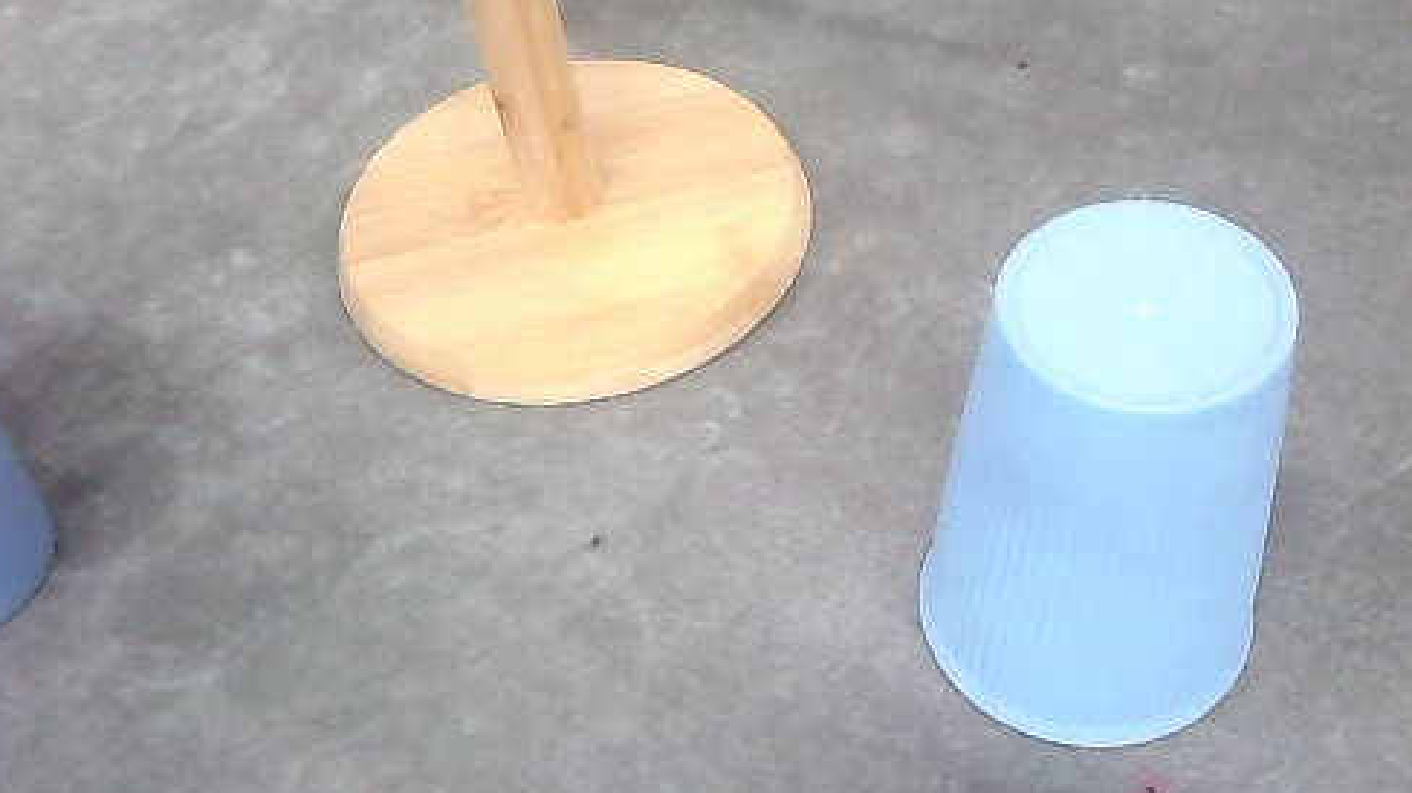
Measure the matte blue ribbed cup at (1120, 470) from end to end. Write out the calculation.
Physical size ~ 12.5 cm
Opposite edges: (1053, 740), (1186, 207)
Apparent size = sqrt((1186 - 1053)**2 + (740 - 207)**2) = 549 px
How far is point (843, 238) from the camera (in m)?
0.42
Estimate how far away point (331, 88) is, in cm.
47.6
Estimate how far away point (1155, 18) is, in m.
0.47
